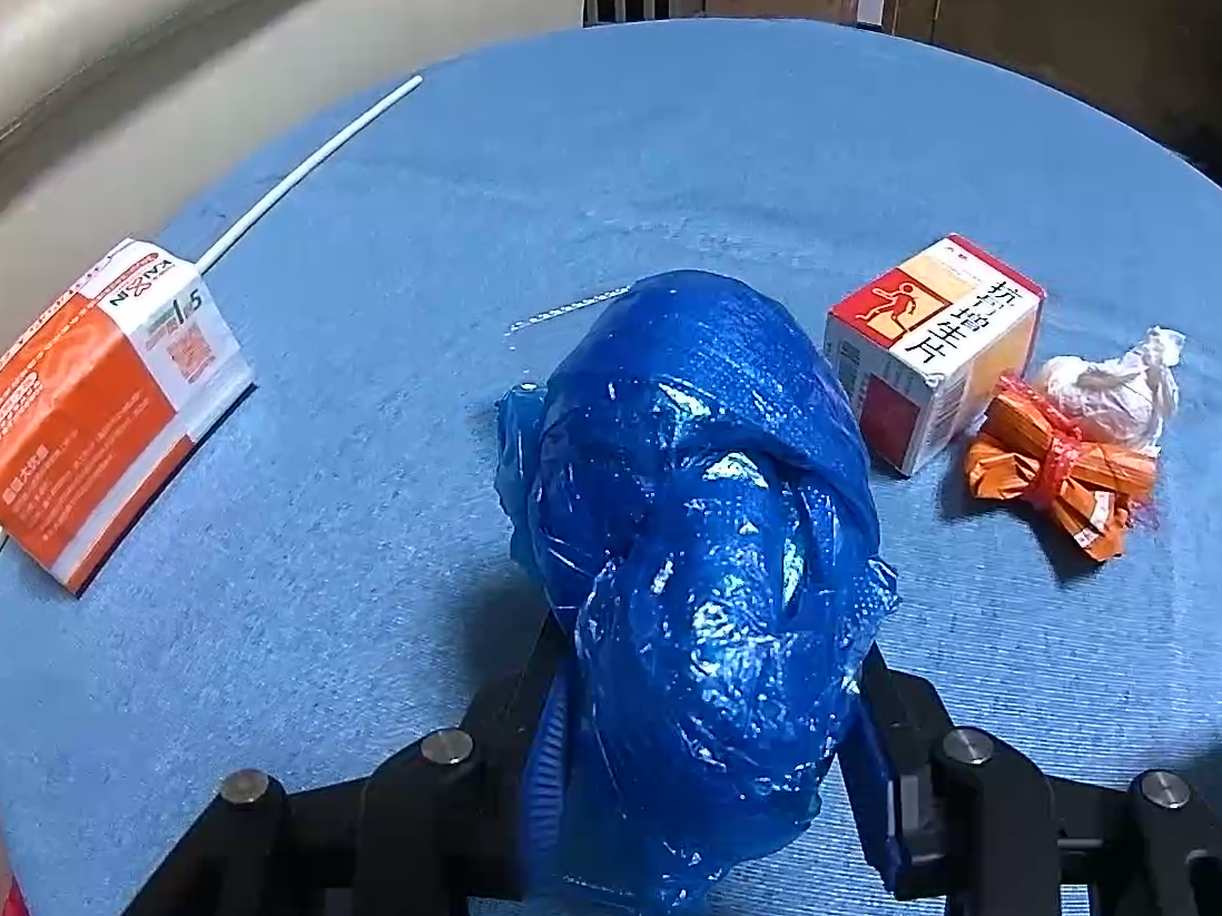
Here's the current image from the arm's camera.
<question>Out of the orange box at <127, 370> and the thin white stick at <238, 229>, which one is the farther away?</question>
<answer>The thin white stick.</answer>
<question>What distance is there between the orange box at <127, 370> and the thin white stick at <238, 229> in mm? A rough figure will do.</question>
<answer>198 millimeters.</answer>
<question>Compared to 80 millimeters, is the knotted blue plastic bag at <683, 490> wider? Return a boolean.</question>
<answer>False</answer>
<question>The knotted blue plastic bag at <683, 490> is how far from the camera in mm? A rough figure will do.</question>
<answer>95 millimeters.</answer>
